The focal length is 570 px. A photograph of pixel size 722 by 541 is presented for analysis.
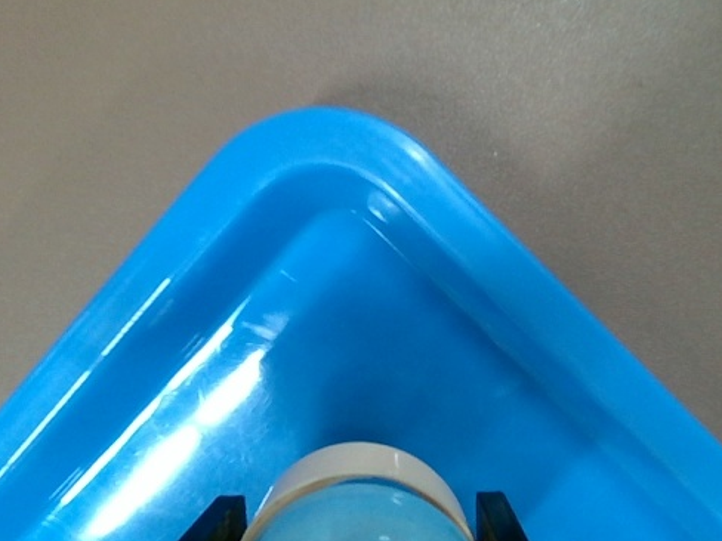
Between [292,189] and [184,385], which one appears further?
[184,385]

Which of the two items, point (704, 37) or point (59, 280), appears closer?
point (704, 37)

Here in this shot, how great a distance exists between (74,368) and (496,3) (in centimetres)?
14.5

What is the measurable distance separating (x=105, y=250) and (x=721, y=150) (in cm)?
18.0

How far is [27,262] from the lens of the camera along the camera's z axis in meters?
0.182

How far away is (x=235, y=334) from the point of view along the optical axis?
0.169 m

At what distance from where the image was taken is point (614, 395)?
0.434ft

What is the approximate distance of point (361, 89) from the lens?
16.3 centimetres

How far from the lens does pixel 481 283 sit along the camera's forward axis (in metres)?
0.134

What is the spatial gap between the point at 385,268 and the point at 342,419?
48 millimetres

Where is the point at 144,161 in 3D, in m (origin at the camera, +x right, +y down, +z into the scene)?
(-0.063, -0.032, 0.173)

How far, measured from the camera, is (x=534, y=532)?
169 millimetres

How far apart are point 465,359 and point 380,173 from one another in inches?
2.47

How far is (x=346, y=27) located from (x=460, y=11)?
3.1cm

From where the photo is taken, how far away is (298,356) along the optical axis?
17.0 centimetres

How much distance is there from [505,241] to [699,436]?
0.221 ft

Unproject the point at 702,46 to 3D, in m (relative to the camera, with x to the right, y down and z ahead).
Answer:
(0.091, -0.060, 0.150)

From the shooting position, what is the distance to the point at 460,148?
161mm

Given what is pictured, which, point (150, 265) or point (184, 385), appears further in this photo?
point (184, 385)

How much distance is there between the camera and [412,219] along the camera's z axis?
0.136 m

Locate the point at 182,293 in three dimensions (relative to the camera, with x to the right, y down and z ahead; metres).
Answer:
(-0.044, 0.006, 0.145)
